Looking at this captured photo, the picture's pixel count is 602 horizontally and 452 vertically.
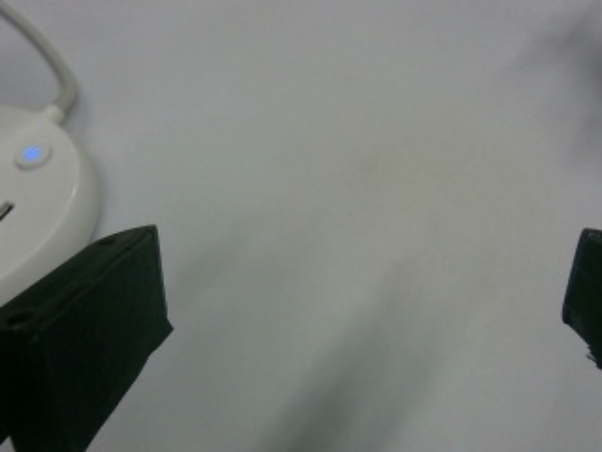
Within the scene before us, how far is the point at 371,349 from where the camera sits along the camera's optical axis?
7.41 inches

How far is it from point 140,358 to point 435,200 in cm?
19.5

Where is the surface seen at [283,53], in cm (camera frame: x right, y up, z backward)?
(-1.3, 12.6, -30.0)

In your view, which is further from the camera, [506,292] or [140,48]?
[140,48]

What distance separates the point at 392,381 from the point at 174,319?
0.104 m

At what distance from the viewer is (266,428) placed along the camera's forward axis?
0.555ft

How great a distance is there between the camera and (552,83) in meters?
0.301

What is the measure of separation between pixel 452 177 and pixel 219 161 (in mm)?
141

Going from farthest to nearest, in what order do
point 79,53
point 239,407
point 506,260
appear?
point 79,53 > point 506,260 > point 239,407

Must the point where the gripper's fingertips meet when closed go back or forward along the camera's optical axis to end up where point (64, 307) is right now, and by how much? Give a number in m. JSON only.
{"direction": "back", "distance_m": 0.050}

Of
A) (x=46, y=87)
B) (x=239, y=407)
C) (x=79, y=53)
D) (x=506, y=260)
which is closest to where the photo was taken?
(x=239, y=407)

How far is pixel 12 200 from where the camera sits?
0.616 feet

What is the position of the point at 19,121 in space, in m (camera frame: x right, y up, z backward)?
(-0.140, 0.052, -0.212)

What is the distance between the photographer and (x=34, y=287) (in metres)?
0.069

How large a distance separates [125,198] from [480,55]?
28.0 cm

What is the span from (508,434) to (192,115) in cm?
24.3

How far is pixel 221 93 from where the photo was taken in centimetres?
27.5

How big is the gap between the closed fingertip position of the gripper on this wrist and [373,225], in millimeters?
115

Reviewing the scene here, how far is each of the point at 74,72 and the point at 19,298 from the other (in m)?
0.263

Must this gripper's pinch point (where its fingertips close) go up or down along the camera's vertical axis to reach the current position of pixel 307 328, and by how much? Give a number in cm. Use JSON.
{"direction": "down", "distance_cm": 4.1}

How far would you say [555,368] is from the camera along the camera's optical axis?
7.34 inches

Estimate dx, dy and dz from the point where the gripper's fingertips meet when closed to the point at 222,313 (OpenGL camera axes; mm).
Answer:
(-53, -34, -82)

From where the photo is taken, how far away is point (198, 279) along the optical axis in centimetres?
20.3

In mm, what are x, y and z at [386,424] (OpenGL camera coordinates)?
(37, -85, -171)

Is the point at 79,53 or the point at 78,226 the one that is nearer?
the point at 78,226

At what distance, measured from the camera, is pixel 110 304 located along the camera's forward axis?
7.2 cm
